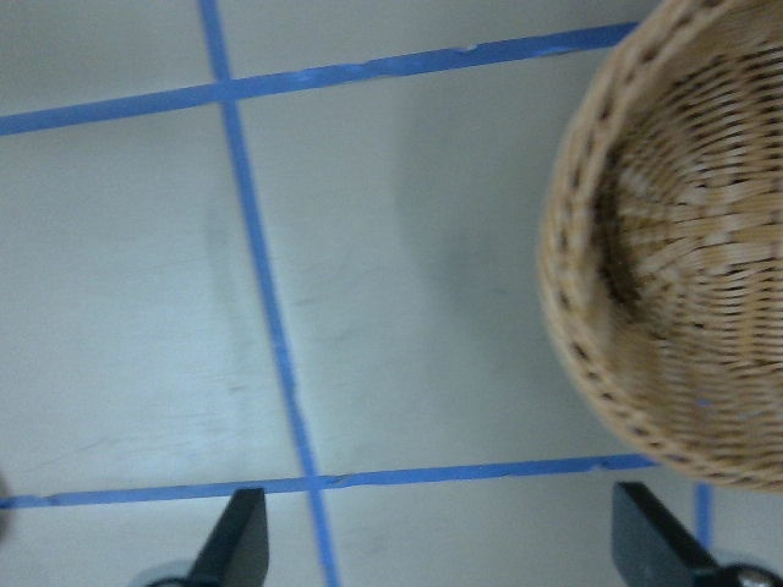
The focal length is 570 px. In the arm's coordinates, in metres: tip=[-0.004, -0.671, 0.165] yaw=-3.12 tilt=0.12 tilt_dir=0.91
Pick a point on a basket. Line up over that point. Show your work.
Basket: pixel (662, 250)
Going straight down, the gripper lands at: (437, 335)
Offset right in the picture ≈ 0.115 m
Offset up in the picture ≈ 0.049 m
Picture right, in the arm's axes = (cos(yaw), sin(yaw)) = (cos(-3.12), sin(-3.12)) = (-1.000, -0.022)
Picture up, in the arm's axes = (-sin(yaw), cos(yaw)) = (0.022, -1.000)
Move = offset right × picture right + offset up × picture up = 0.115 × (-1.000, -0.022) + 0.049 × (0.022, -1.000) = (-0.114, -0.052) m
Target = tip + move = (-0.004, -0.671) + (-0.114, -0.052) = (-0.118, -0.723) m
Distance to move = √((-0.114)² + (-0.052)²) = 0.125 m
Lined up already (within 0.02 m)? 0.125 ≥ 0.02, so no
